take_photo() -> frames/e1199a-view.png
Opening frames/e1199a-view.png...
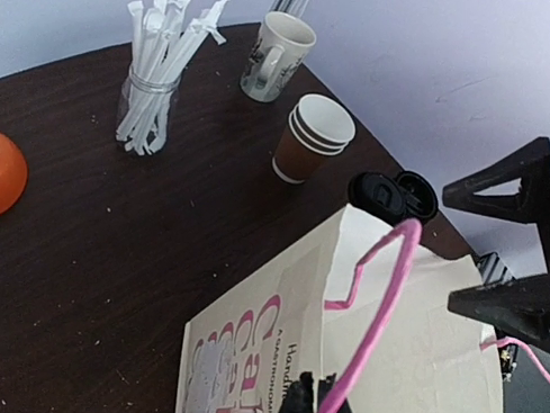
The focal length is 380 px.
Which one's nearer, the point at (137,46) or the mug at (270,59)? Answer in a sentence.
The point at (137,46) sits closer.
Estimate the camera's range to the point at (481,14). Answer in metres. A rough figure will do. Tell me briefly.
0.53 m.
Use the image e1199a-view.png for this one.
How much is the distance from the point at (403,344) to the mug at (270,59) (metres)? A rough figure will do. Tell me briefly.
About 0.44 m apart.
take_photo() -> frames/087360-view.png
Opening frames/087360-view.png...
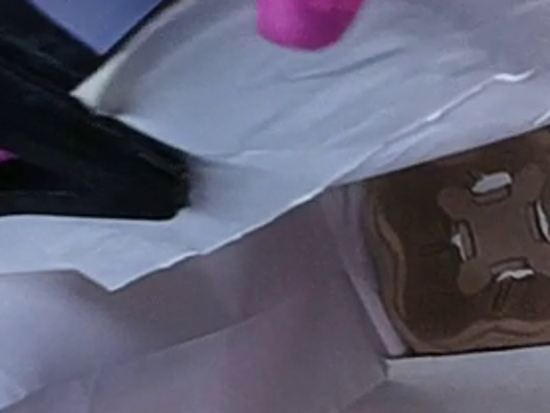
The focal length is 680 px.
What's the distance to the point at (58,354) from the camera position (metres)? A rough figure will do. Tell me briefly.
0.17 m or so.
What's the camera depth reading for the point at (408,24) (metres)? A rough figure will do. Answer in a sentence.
It's roughly 0.08 m from the lens.
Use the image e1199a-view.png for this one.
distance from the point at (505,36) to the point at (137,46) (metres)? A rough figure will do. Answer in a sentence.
It's about 0.58 m.
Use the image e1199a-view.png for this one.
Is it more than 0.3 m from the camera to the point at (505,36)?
Yes
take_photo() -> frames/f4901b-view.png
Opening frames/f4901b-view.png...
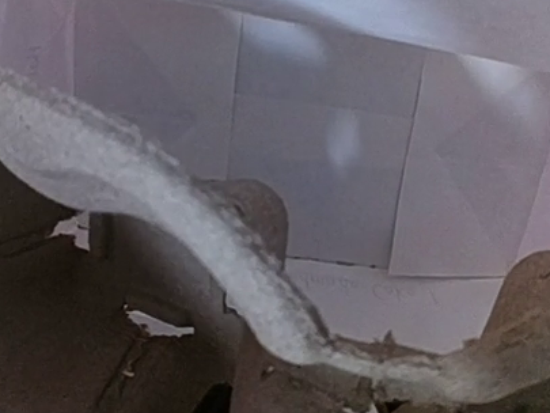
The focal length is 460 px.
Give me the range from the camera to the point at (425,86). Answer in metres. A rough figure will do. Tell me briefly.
Maybe 0.18 m.
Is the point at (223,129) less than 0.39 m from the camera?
Yes
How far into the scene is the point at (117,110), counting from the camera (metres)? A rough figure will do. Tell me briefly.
0.18 m from the camera.
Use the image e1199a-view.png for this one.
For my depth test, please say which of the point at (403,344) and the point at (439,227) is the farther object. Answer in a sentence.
The point at (439,227) is the more distant one.
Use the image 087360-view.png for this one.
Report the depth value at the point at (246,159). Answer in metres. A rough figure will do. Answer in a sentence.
It's roughly 0.11 m from the lens.
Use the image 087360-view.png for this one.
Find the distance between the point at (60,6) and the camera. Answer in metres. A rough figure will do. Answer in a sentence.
That's 0.69 m.
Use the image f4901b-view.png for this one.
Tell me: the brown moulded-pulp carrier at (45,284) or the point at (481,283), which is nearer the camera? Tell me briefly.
Closer: the brown moulded-pulp carrier at (45,284)
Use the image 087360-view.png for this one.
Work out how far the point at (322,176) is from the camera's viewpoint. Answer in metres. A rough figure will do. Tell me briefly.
Roughly 0.11 m from the viewpoint.
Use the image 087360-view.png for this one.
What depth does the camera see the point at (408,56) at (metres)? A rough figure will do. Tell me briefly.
0.09 m or so.
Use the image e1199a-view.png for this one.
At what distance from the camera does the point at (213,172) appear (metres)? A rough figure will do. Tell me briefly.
0.52 m, roughly.
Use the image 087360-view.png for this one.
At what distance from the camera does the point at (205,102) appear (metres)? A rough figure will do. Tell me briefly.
About 0.10 m from the camera.
